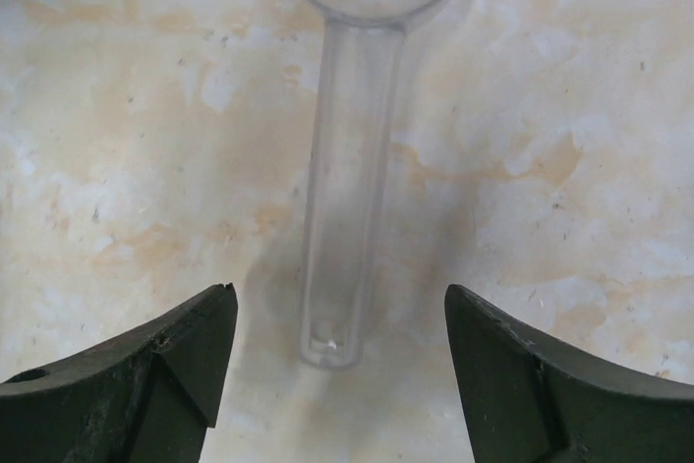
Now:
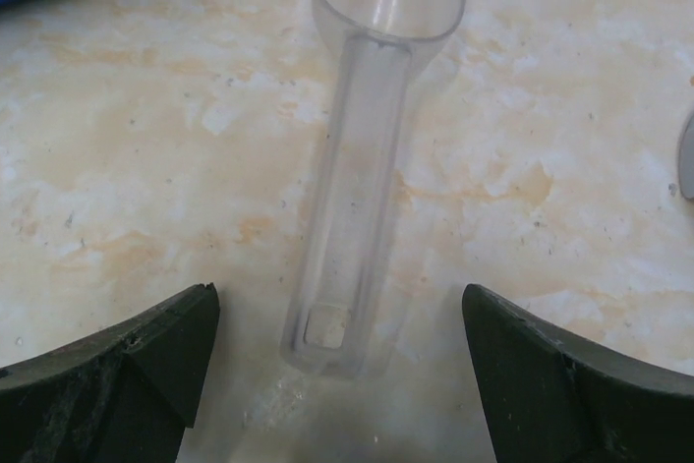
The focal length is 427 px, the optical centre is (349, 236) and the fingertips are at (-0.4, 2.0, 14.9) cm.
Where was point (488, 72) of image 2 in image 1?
[524, 7]
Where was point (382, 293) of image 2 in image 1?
[395, 282]
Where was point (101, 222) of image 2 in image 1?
[125, 216]
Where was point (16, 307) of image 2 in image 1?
[73, 298]
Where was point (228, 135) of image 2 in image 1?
[231, 111]
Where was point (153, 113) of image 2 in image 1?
[150, 87]
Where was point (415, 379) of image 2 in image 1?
[425, 361]
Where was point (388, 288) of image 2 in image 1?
[400, 277]
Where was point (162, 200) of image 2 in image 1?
[177, 190]
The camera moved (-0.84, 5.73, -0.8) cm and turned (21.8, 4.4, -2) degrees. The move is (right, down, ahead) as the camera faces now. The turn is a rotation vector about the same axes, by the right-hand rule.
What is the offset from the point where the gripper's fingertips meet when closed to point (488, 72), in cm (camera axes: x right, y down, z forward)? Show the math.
In image 1: (524, 7)
Lens distortion: small
Without the rotation = (524, 7) rotated by (-21.8, -4.4, 2) degrees = (474, 196)
Parallax in y = 196 - 72 = 124 px
Pixels from centre = 196 - 236 = -40 px
Depth = (focal length × move down - pixels from centre × move ahead) / parallax = (427 × 5.73 - (-40) × (-0.8)) / 124 = (2446.71 - 32) / 124 = 2414.71 / 124 = 19.5 cm
Right of the camera = (x - centre x) × depth / focal length = (488 - 349) × 19.5 / 427 = 6.3 cm
Down from the camera = (y - centre y) × depth / focal length = (72 - 236) × 19.5 / 427 = -7.5 cm
Offset = (right, down, depth) - fingertips = (6.3, -7.5, 19.5) - (-0.4, 2.0, 14.9) = (6.7, -9.5, 4.6) cm
Would closing now pinch that exact spot? no
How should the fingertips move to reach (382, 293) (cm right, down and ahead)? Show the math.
In image 1: (395, 282)
Lens distortion: small
Without the rotation = (395, 282) rotated by (-21.8, -4.4, 2) degrees = (360, 463)
Parallax in y = 463 - 293 = 170 px
Pixels from centre = 463 - 236 = 227 px
Depth = (focal length × move down - pixels from centre × move ahead) / parallax = (427 × 5.73 - 227 × (-0.8)) / 170 = (2446.71 - (-181.6)) / 170 = 2628.31 / 170 = 15.5 cm
Right of the camera = (x - centre x) × depth / focal length = (382 - 349) × 15.5 / 427 = 1.2 cm
Down from the camera = (y - centre y) × depth / focal length = (293 - 236) × 15.5 / 427 = 2.1 cm
Offset = (right, down, depth) - fingertips = (1.2, 2.1, 15.5) - (-0.4, 2.0, 14.9) = (1.6, 0.1, 0.6) cm
Would closing now pinch that exact spot? yes
